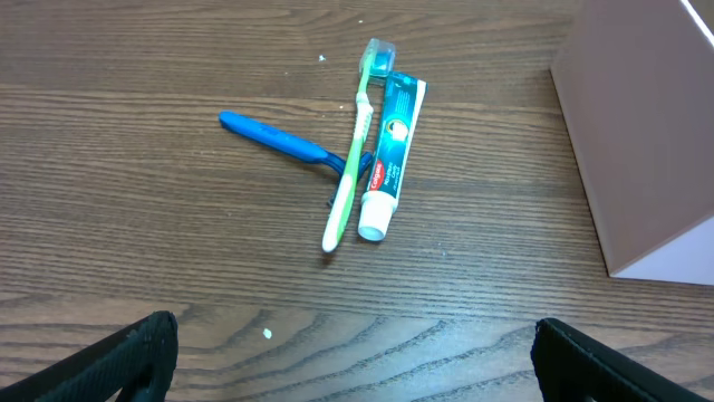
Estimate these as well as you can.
Operator: What's the depth to the toothpaste tube? Roughly is fine. Answer in a sentence.
Robot: The estimated depth of the toothpaste tube from the camera is 225 mm.
Operator: What is the Euclidean distance from the gripper fingertips to the green toothbrush? Roughly is fine. Answer in a sentence.
Robot: From the end effector fingertips to the green toothbrush it is 143 mm.
Operator: How should I move, left or right, to get my gripper in line with the blue razor? Answer in a sentence.
Robot: To center on the blue razor, the arm must translate left.
Operator: Is the gripper going to be short of the blue razor even after moving 300 mm in the direction it points?
Robot: No
Operator: What's the planar correction from the current tool axis to the toothpaste tube? Roughly is fine. Answer in a sentence.
Robot: Before approaching the toothpaste tube, the arm must first move 19 mm right and 1 mm up.
